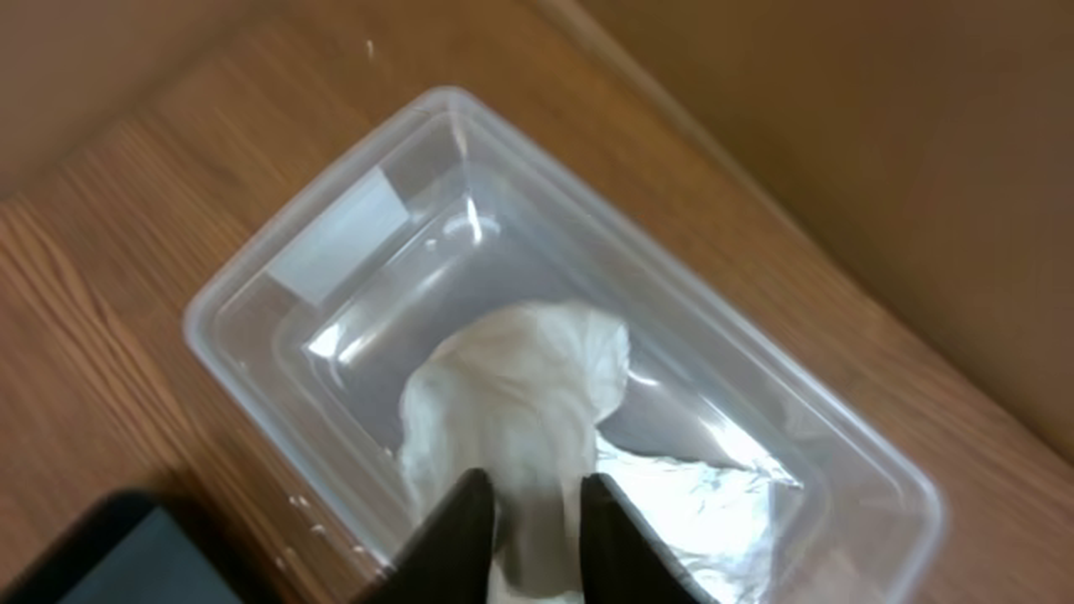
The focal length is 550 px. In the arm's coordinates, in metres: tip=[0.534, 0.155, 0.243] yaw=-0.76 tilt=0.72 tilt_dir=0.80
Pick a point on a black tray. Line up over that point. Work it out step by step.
Black tray: pixel (151, 554)
Going straight down, the gripper lands at: (529, 466)
Error right in the image: about -0.226 m
Error up in the image: about -0.055 m
Image right, in the arm's axes = (cos(yaw), sin(yaw)) = (cos(-0.76), sin(-0.76)) = (0.725, -0.689)
Image up, in the arm's axes = (-sin(yaw), cos(yaw)) = (0.689, 0.725)
Move = error right * image right + error up * image up = -0.226 * (0.725, -0.689) + (-0.055) * (0.689, 0.725) = (-0.202, 0.116) m
Goal = tip + move = (0.534, 0.155) + (-0.202, 0.116) = (0.332, 0.271) m
Length of the move = sqrt((-0.202)^2 + 0.116^2) = 0.233 m
Lined up before the move (within 0.02 m)? 0.233 >= 0.02, so no
